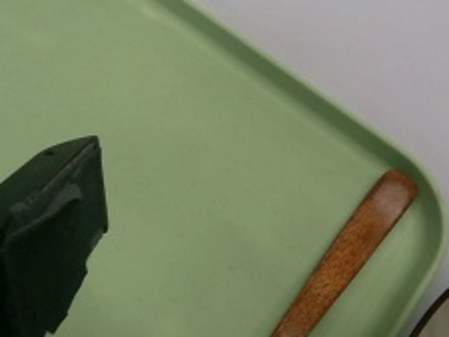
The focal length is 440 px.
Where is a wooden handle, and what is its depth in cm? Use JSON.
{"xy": [388, 198], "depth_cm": 18.1}
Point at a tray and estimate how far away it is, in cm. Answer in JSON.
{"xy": [16, 46], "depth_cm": 21.4}
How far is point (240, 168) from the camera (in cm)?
18.9
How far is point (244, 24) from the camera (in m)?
0.233
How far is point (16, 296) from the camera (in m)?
0.061
